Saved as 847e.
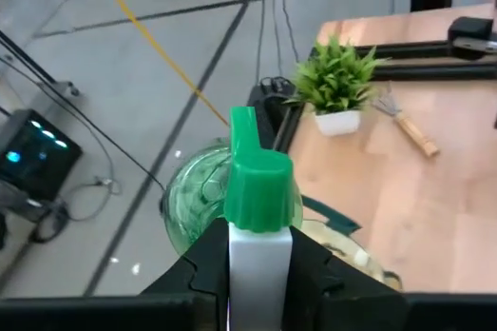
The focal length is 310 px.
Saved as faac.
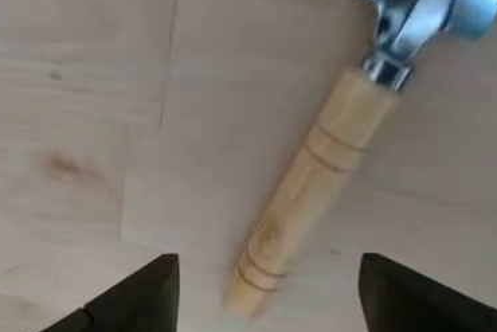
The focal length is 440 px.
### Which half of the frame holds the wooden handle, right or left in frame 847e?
Right

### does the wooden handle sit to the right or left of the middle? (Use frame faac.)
Right

